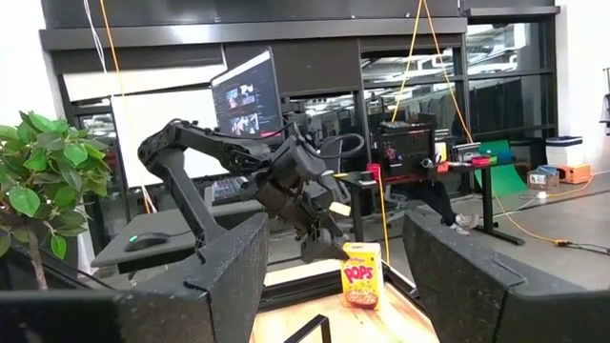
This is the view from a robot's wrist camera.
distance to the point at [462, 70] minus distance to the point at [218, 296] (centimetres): 401
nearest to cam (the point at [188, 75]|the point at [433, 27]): point at [188, 75]
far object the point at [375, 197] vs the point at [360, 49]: point at [360, 49]
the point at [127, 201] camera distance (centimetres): 329
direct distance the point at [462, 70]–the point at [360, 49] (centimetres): 147
